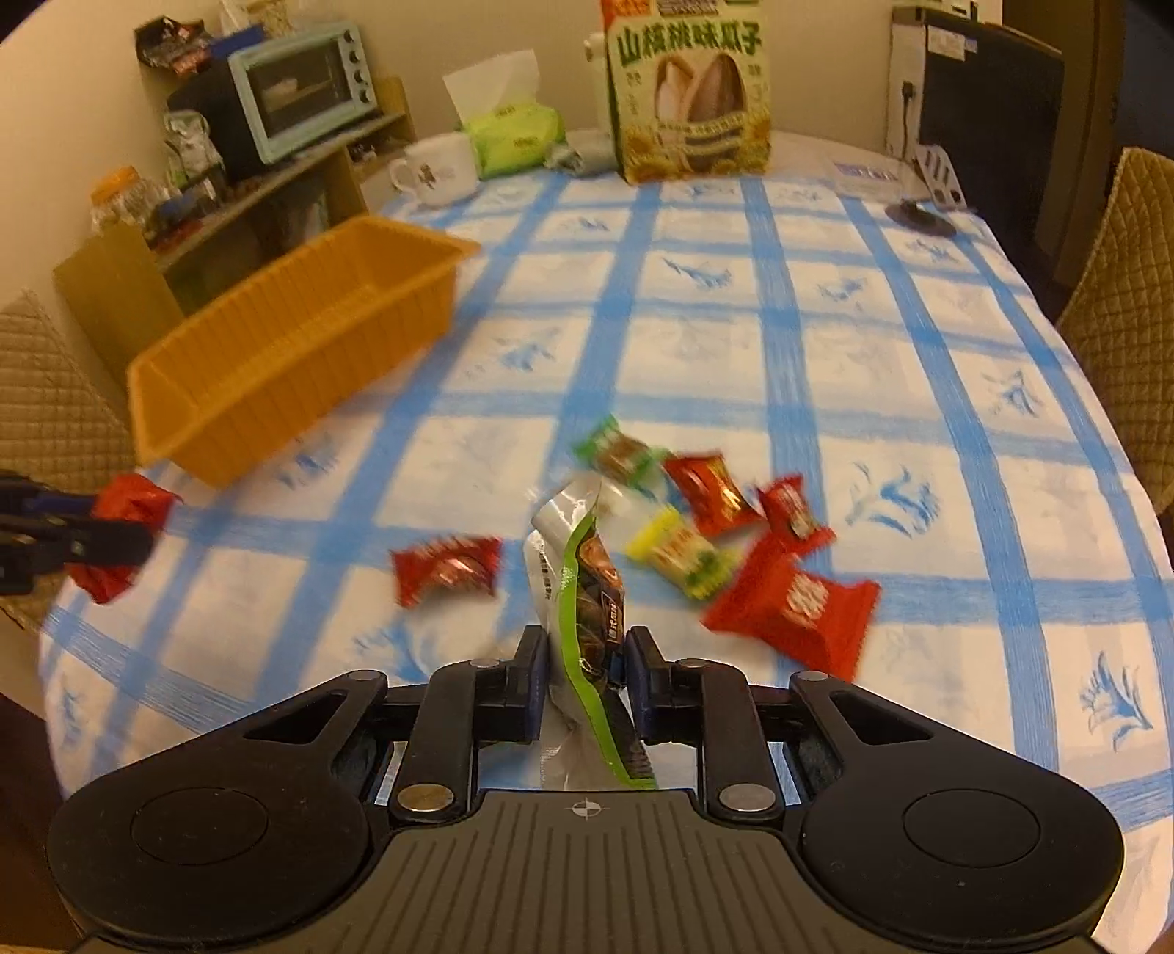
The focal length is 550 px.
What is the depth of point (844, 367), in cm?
32.0
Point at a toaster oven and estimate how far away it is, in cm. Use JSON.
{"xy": [305, 88], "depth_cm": 88.6}
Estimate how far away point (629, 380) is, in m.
0.330
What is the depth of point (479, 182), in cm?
60.5
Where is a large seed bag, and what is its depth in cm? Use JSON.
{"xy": [689, 88], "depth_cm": 46.9}
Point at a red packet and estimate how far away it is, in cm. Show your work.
Pixel: (448, 569)
Edge pixels: (394, 578), (501, 561)
Apparent span = √((501 - 394)² + (578 - 561)²) = 108 px
Physical span ≈ 5.1 cm
Distance = focal length · physical span / apparent span = 550 · 5.1 / 108 = 26.0 cm
